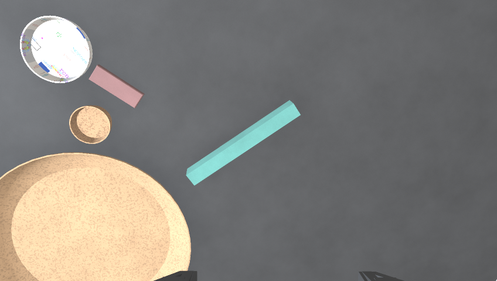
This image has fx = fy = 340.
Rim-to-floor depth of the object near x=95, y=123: 13 millimetres
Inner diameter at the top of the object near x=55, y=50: 62 millimetres
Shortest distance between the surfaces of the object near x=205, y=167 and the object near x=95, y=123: 95 millimetres
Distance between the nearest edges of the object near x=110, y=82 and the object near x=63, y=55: 6 millimetres
